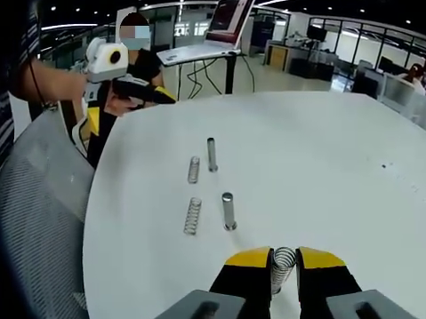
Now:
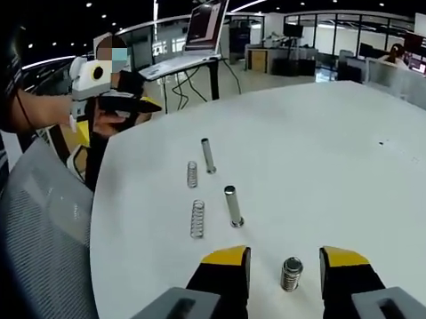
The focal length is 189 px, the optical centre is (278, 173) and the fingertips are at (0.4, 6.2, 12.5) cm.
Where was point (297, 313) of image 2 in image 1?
[276, 315]
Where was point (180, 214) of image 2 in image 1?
[176, 209]
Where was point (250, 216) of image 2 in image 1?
[243, 219]
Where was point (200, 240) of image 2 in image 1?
[192, 237]
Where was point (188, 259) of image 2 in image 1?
[179, 255]
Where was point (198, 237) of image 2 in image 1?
[190, 234]
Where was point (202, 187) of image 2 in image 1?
[201, 185]
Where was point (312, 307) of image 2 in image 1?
[291, 310]
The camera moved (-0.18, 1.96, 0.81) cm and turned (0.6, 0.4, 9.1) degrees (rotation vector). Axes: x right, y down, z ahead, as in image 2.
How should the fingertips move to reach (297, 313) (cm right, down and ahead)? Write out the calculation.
In image 1: (276, 315)
Lens distortion: too large to triangulate
Depth ≈ 14.1 cm
Right of the camera ≈ 1.8 cm
Down from the camera ≈ 13.2 cm
From the fingertips = (right, down, depth) − fingertips = (1.8, 13.2, 14.1) − (0.4, 6.2, 12.5) = (1.4, 7.0, 1.6) cm
Would closing now pinch that exact spot? no
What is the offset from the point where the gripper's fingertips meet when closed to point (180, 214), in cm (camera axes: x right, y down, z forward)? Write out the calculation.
In image 1: (176, 209)
Lens distortion: too large to triangulate
Depth ≈ 23.2 cm
Right of the camera ≈ -13.6 cm
Down from the camera ≈ 5.7 cm
From the fingertips = (right, down, depth) − fingertips = (-13.6, 5.7, 23.2) − (0.4, 6.2, 12.5) = (-14.0, -0.5, 10.7) cm
Would closing now pinch that exact spot? no
